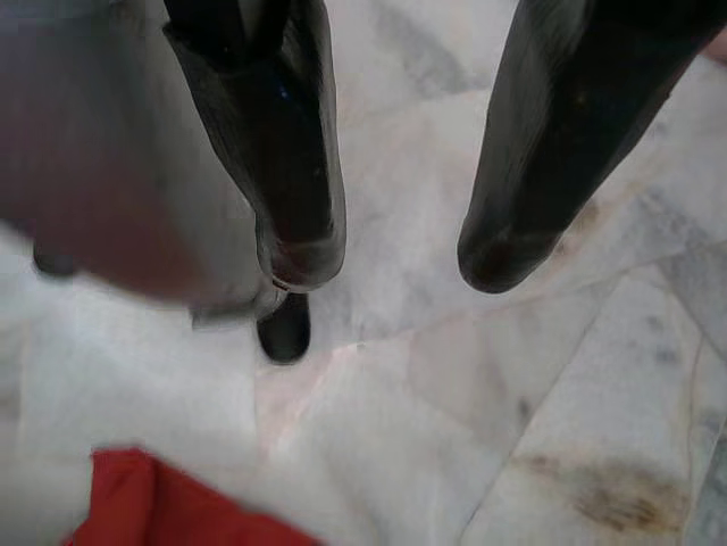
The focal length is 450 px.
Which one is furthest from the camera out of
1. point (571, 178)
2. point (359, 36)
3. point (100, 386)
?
point (359, 36)

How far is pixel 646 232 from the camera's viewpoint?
650 mm

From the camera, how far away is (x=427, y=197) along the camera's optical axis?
0.62m

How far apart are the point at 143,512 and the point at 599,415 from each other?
57.3cm

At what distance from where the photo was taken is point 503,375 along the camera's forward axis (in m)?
0.60

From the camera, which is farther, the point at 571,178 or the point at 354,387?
the point at 354,387

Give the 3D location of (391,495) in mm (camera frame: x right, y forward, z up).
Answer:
(33, 572, -278)

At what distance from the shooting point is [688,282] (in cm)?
64.5

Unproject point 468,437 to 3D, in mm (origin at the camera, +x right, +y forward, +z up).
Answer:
(136, 590, -210)

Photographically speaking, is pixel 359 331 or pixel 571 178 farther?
pixel 359 331

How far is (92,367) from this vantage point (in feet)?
1.83

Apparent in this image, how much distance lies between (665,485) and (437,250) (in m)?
0.45

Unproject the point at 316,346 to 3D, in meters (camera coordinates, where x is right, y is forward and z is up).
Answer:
(-0.064, 0.585, -0.089)

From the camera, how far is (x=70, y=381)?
55.6 centimetres

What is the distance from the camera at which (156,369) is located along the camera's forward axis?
564mm

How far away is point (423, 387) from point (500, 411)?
0.11 metres

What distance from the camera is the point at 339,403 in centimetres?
57.9

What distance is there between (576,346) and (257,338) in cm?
43.5

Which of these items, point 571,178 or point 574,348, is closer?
point 571,178

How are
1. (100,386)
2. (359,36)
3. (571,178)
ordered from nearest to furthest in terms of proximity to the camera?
(571,178), (100,386), (359,36)

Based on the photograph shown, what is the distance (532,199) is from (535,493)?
0.64m

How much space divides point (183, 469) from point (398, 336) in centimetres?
31.7

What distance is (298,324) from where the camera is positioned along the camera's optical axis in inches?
22.26
